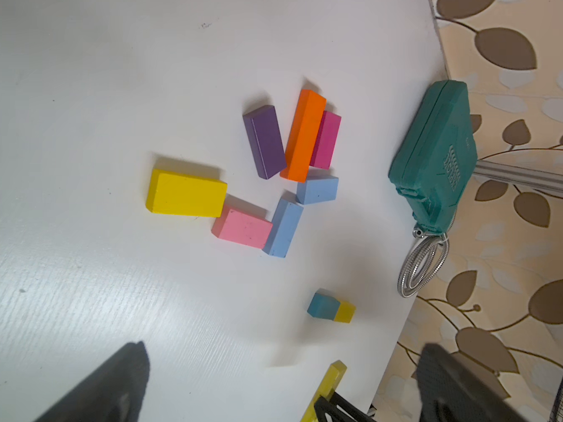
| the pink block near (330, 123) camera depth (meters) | 0.32 |
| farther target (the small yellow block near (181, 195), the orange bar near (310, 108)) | orange bar |
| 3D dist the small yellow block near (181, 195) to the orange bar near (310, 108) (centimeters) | 15 |
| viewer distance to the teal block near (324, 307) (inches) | 16 |
